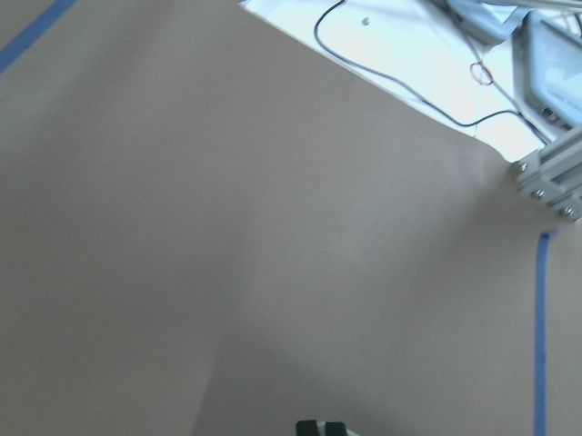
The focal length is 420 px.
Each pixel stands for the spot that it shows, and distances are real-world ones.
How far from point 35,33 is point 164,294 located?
0.622 ft

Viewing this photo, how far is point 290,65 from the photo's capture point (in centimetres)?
36.2

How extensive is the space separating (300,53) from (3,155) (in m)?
0.25

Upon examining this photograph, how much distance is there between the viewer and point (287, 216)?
11.57 inches

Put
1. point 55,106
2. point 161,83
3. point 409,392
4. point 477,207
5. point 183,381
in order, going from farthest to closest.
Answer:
point 477,207 → point 161,83 → point 409,392 → point 55,106 → point 183,381

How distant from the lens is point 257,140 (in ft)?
1.02

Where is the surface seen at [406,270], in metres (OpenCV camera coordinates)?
(0.087, 0.038, 0.320)

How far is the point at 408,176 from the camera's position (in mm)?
365

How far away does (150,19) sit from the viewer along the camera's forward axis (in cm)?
31.6

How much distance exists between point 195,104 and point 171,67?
0.03 metres

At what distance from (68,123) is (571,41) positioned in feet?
2.32

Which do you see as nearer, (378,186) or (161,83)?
(161,83)

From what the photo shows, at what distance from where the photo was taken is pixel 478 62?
57.2 cm

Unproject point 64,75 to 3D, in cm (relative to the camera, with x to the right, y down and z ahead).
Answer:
(-14.3, -9.1, 26.6)

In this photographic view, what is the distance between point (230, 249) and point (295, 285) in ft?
0.16

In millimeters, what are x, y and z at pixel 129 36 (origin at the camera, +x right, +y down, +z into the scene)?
(-115, -131, 301)

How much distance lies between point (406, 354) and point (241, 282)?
0.12m

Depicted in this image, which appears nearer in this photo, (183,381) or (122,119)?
(183,381)

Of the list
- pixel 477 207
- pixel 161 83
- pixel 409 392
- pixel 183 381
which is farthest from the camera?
pixel 477 207

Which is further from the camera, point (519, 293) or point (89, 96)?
point (519, 293)

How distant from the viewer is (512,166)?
42.3 cm

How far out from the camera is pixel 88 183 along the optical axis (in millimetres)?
243

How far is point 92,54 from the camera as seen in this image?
0.924ft
